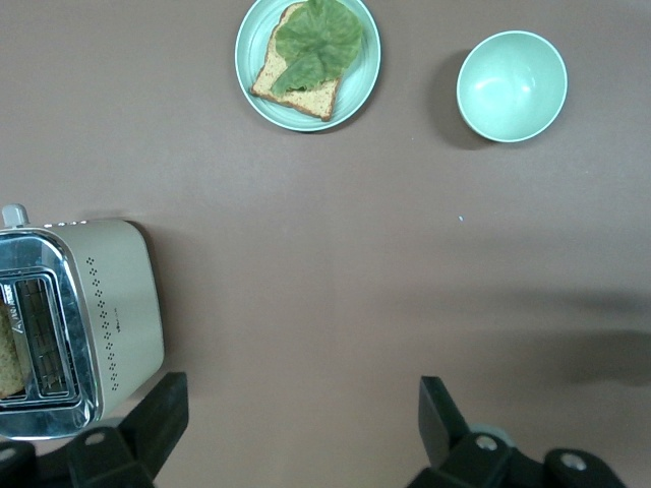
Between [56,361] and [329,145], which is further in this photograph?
[329,145]

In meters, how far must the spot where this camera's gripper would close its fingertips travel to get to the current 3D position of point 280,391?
0.493

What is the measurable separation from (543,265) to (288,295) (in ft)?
1.242

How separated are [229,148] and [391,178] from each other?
0.241 meters

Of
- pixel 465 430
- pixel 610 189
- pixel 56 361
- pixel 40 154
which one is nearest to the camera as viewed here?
pixel 465 430

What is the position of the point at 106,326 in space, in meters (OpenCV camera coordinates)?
(-0.270, 0.095, 0.475)

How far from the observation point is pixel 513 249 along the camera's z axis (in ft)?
1.872

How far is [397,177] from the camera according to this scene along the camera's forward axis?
0.568m

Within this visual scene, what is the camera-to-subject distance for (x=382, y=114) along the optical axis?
0.558m

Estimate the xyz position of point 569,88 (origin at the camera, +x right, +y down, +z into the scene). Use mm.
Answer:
(331, -220, 537)

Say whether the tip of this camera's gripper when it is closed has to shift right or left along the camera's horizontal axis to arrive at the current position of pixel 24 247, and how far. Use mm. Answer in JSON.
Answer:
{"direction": "left", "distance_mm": 324}

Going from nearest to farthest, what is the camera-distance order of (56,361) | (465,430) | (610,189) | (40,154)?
(465,430)
(56,361)
(610,189)
(40,154)

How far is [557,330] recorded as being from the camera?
1.908 feet

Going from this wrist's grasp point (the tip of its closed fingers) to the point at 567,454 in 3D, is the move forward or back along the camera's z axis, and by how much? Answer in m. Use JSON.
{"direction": "back", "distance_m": 0.065}

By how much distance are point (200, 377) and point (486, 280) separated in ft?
1.538

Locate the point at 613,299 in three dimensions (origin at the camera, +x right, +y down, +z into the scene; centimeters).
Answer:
(41.6, 7.4, 57.0)

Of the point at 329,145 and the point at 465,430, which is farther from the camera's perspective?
the point at 329,145

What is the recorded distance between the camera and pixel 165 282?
2.009 feet

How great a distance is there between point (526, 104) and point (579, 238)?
0.206 m

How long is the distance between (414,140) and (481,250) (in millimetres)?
187

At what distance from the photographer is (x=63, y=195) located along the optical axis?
605 mm

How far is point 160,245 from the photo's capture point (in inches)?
23.83

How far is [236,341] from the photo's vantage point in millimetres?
618

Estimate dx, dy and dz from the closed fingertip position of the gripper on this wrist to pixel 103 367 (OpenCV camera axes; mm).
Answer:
(-257, 79, 299)

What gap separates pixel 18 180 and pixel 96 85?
19.4 centimetres

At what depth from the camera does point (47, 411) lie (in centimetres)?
46.1
